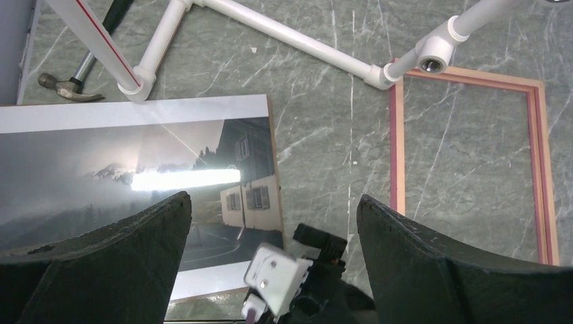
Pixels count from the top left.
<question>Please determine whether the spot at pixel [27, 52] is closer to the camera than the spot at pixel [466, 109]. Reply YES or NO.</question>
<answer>YES</answer>
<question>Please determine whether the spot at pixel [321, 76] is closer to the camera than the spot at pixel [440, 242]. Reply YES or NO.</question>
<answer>NO</answer>
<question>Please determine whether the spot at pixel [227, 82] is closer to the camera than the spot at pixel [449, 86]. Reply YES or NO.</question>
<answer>YES</answer>
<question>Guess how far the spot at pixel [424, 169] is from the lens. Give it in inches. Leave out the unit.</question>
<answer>20.9</answer>
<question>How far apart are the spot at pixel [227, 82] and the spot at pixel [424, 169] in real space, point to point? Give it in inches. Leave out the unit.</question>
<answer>15.0</answer>
